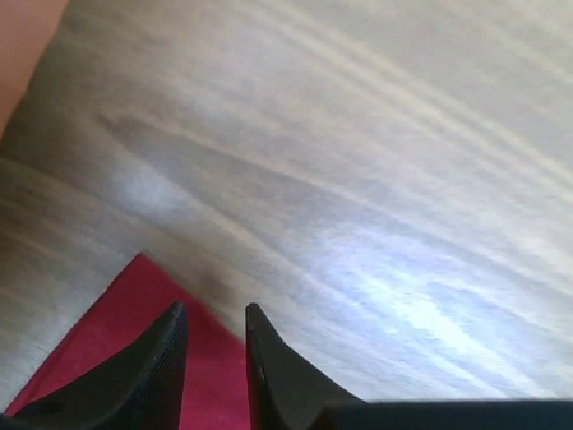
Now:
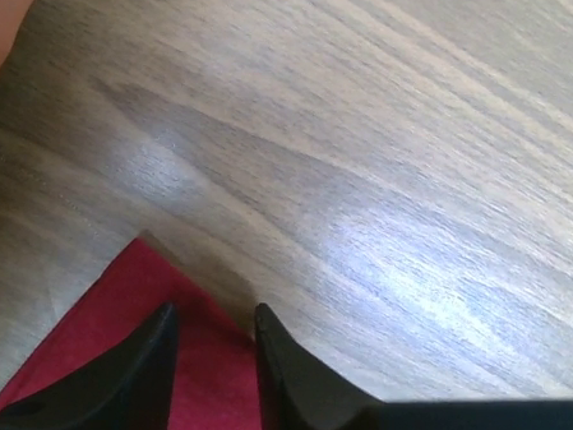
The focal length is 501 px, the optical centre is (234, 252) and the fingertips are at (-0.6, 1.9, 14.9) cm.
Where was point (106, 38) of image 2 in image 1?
[106, 78]
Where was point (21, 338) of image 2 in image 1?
[30, 352]
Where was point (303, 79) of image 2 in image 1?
[282, 109]
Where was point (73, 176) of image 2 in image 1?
[77, 201]
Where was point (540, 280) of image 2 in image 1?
[501, 281]
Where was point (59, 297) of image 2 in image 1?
[65, 313]
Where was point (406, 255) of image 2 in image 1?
[380, 263]
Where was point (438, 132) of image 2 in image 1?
[402, 152]
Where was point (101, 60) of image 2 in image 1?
[102, 97]
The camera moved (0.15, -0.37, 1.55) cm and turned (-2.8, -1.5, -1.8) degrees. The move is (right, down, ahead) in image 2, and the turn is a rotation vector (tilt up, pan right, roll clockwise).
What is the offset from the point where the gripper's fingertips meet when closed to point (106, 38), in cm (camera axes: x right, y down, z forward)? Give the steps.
In image 1: (106, 78)
Lens distortion: small
Corrected for the turn = (106, 78) rotated by (2.8, 1.5, 1.8) degrees = (124, 47)
Shift in x = 124 - 106 = 18 px
Pixels from centre = 124 - 234 = -110 px
Depth = (focal length * move right - pixels from centre * move ahead) / shift = (501 * 0.15 - (-110) * 1.55) / 18 = (75.15 - (-170.5)) / 18 = 245.65 / 18 = 13.6 cm
Right of the camera = (x - centre x) * depth / focal length = (106 - 234) * 13.6 / 501 = -3.5 cm
Down from the camera = (y - centre y) * depth / focal length = (38 - 252) * 13.6 / 501 = -5.8 cm
Offset = (right, down, depth) - fingertips = (-3.5, -5.8, 13.6) - (-0.6, 1.9, 14.9) = (-2.9, -7.7, -1.3) cm
Between the fingers? no
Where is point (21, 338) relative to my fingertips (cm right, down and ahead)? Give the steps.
In image 1: (30, 352)
Lens distortion: small
Corrected for the turn = (30, 352) rotated by (2.8, 1.5, 1.8) degrees = (44, 320)
Shift in x = 44 - 21 = 23 px
Pixels from centre = 44 - 234 = -190 px
Depth = (focal length * move right - pixels from centre * move ahead) / shift = (501 * 0.15 - (-190) * 1.55) / 23 = (75.15 - (-294.5)) / 23 = 369.65 / 23 = 16.1 cm
Right of the camera = (x - centre x) * depth / focal length = (21 - 234) * 16.1 / 501 = -6.8 cm
Down from the camera = (y - centre y) * depth / focal length = (338 - 252) * 16.1 / 501 = 2.8 cm
Offset = (right, down, depth) - fingertips = (-6.8, 2.8, 16.1) - (-0.6, 1.9, 14.9) = (-6.2, 0.9, 1.2) cm
Between the fingers? no
